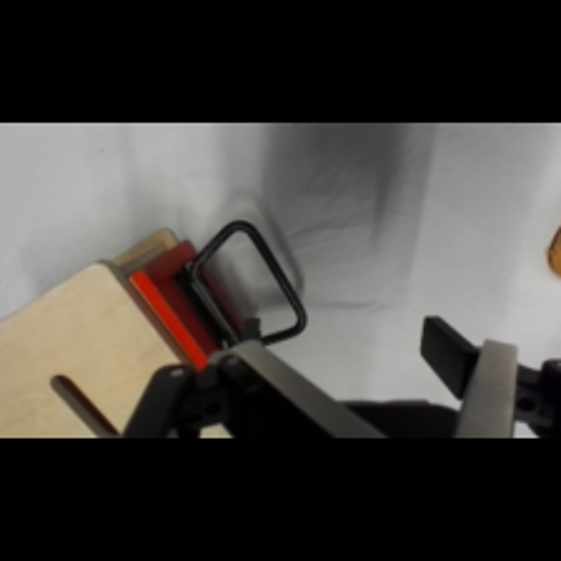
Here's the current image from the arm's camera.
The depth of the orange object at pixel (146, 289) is 19 centimetres.
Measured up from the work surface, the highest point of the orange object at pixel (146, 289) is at 10 centimetres.
